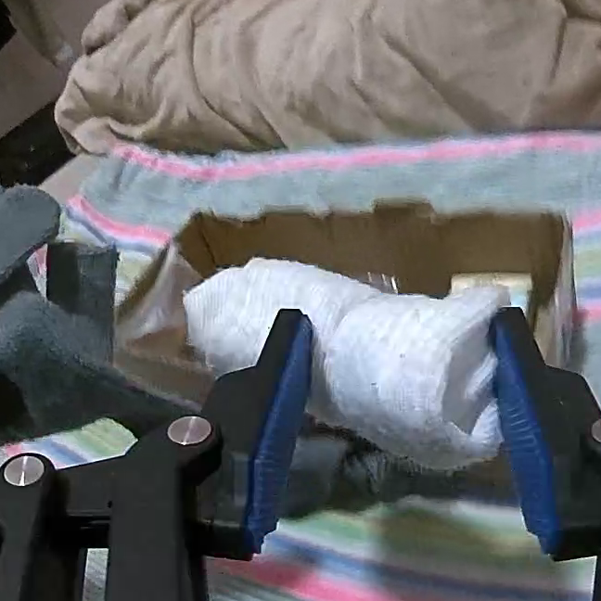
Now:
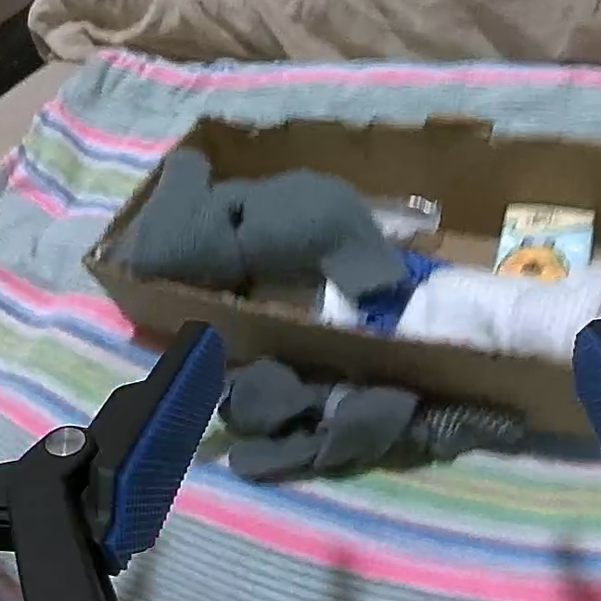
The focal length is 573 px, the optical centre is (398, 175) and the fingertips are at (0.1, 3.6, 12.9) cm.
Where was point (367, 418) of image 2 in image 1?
[313, 463]
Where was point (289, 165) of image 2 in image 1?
[270, 251]
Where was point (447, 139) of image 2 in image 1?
[394, 220]
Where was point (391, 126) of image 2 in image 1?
[348, 212]
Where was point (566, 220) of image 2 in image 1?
[504, 286]
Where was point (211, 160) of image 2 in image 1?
[193, 256]
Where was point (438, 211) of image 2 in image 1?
[394, 285]
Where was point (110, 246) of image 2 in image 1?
[124, 328]
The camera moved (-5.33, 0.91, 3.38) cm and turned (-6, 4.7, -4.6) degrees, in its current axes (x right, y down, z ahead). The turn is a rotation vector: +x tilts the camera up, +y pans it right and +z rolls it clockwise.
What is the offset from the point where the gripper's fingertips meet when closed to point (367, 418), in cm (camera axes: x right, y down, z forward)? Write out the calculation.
Same point in image 1: (313, 463)
Lens distortion: too large to triangulate
Depth ≈ 20.0 cm
Right of the camera ≈ -1.2 cm
Down from the camera ≈ 9.1 cm
Offset = (right, down, depth) − fingertips = (-1.2, 9.1, 20.0) − (0.1, 3.6, 12.9) = (-1.3, 5.5, 7.1) cm
Between the fingers? no
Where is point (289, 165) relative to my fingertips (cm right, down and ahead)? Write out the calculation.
Same point in image 1: (270, 251)
Lens distortion: small
With the camera's turn undone = (270, 251) rotated by (6, -4.7, 4.6) degrees = (217, 179)
Parallax in x = 217 − 289 = -72 px
Pixels from centre = 217 − 398 = -181 px
Depth = (focal length × move right − pixels from centre × move ahead) ÷ parallax = (573 × (-5.33) − (-181) × 3.38) ÷ (-72) = (-3054.09 − (-611.78)) ÷ (-72) = -2442.31 ÷ (-72) = 33.9 cm
Right of the camera = (x − centre x) × depth ÷ focal length = (289 − 398) × 33.9 ÷ 573 = -6.4 cm
Down from the camera = (y − centre y) × depth ÷ focal length = (165 − 175) × 33.9 ÷ 573 = -0.6 cm
Offset = (right, down, depth) − fingertips = (-6.4, -0.6, 33.9) − (0.1, 3.6, 12.9) = (-6.5, -4.2, 21.0) cm
Between the fingers? no
